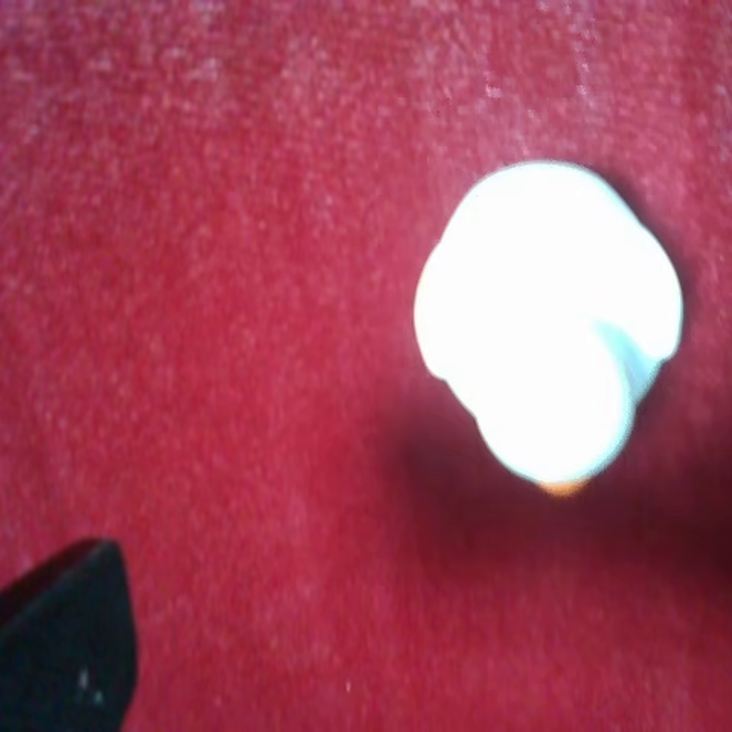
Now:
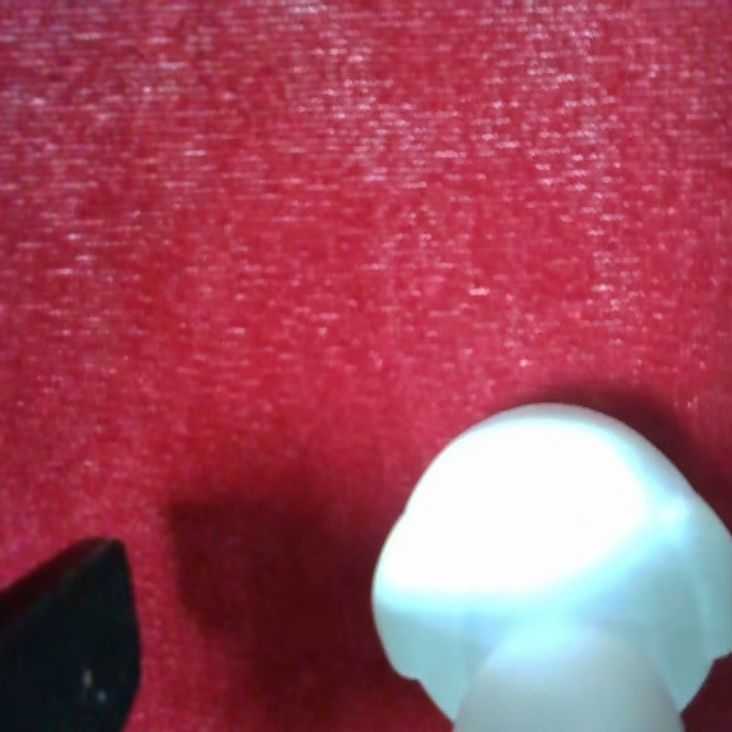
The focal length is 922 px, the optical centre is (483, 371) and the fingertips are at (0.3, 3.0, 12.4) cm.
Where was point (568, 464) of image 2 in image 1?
[556, 196]
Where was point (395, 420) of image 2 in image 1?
[430, 195]
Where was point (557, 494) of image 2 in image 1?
[548, 217]
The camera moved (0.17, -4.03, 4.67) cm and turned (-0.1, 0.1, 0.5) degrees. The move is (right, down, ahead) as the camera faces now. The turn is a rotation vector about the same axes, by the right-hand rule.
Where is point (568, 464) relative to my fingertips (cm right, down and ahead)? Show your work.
Same point in image 1: (556, 196)
Lens distortion: small
Without the rotation = (556, 196) rotated by (0.1, -0.1, -0.5) degrees = (553, 194)
Disparity in y = 194 - 464 = -270 px
Pixels from centre = 194 - 371 = -177 px
Depth = (focal length * move down - pixels from centre * move ahead) / disparity = (922 * (-4.03) - (-177) * 4.67) / (-270) = (-3715.66 - (-826.59)) / (-270) = -2889.07 / (-270) = 10.7 cm
Right of the camera = (x - centre x) * depth / focal length = (568 - 483) * 10.7 / 922 = 1.0 cm
Down from the camera = (y - centre y) * depth / focal length = (464 - 371) * 10.7 / 922 = 1.1 cm
From the fingertips = (right, down, depth) - fingertips = (1.0, 1.1, 10.7) - (0.3, 3.0, 12.4) = (0.7, -1.9, -1.7) cm
Between the fingers? no
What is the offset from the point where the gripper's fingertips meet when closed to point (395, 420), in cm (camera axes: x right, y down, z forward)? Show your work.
Same point in image 1: (430, 195)
Lens distortion: small
Without the rotation = (430, 195) rotated by (0.1, -0.1, -0.5) degrees = (427, 194)
Disparity in y = 194 - 420 = -226 px
Pixels from centre = 194 - 371 = -177 px
Depth = (focal length * move down - pixels from centre * move ahead) / disparity = (922 * (-4.03) - (-177) * 4.67) / (-226) = (-3715.66 - (-826.59)) / (-226) = -2889.07 / (-226) = 12.8 cm
Right of the camera = (x - centre x) * depth / focal length = (395 - 483) * 12.8 / 922 = -1.2 cm
Down from the camera = (y - centre y) * depth / focal length = (420 - 371) * 12.8 / 922 = 0.7 cm
From the fingertips = (right, down, depth) - fingertips = (-1.2, 0.7, 12.8) - (0.3, 3.0, 12.4) = (-1.5, -2.3, 0.4) cm
Between the fingers? no
